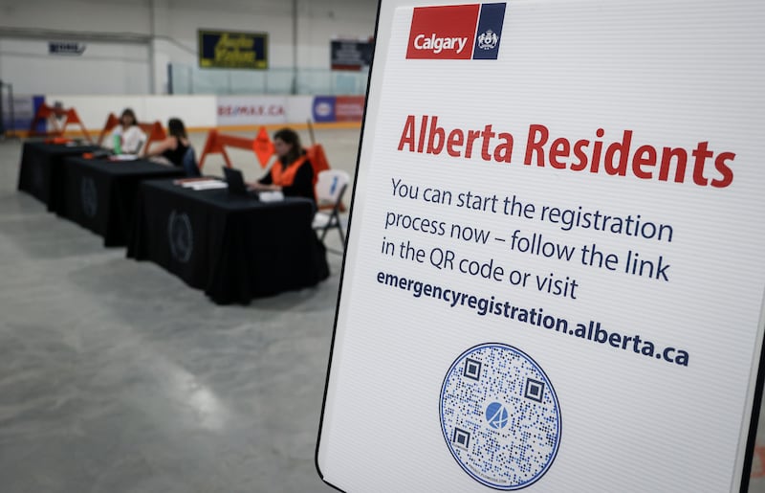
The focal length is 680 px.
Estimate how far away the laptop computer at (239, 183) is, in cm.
485.9
